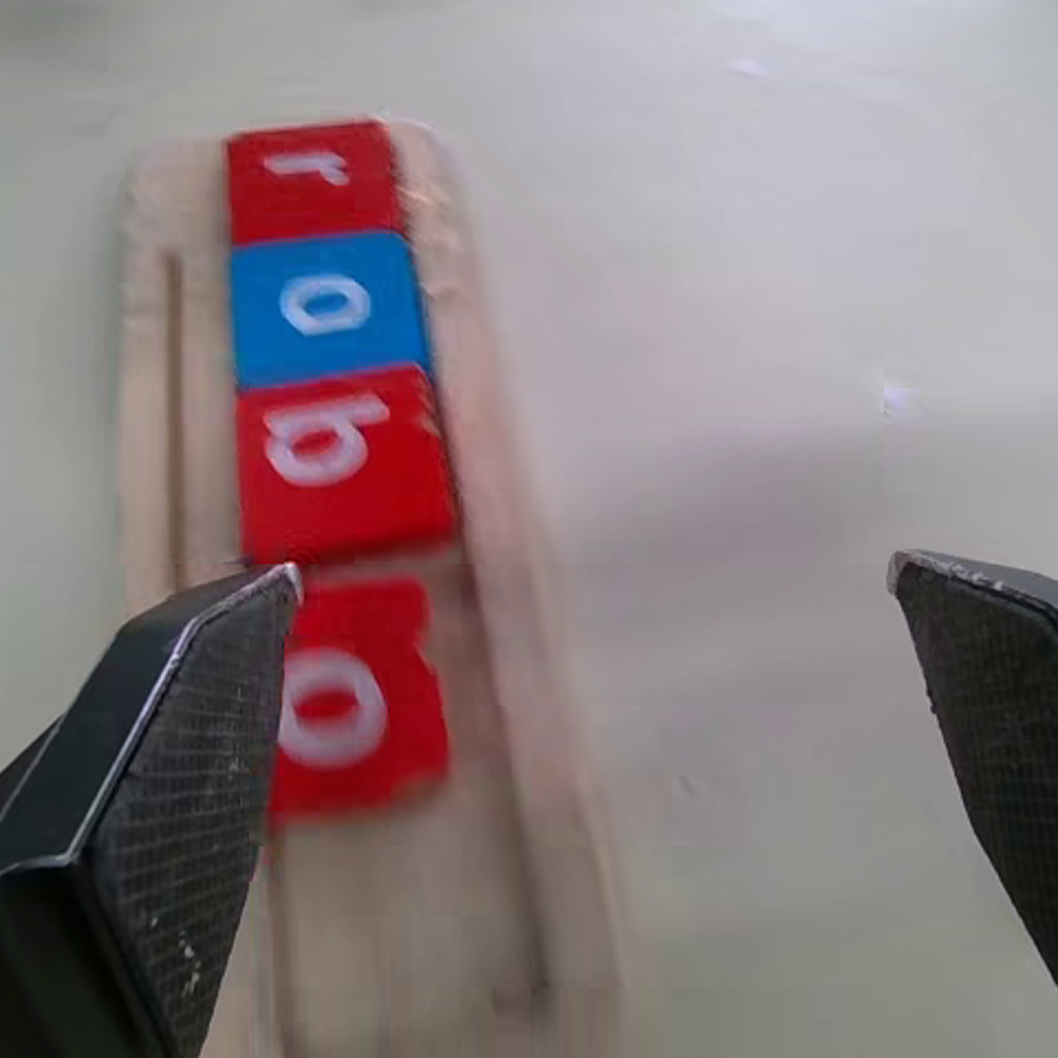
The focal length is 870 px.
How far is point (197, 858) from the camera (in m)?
0.069
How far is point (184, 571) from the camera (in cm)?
12.5
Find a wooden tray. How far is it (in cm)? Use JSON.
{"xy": [439, 926], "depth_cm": 10.8}
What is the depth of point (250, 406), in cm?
13.2
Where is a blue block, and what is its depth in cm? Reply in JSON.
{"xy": [322, 307], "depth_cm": 14.2}
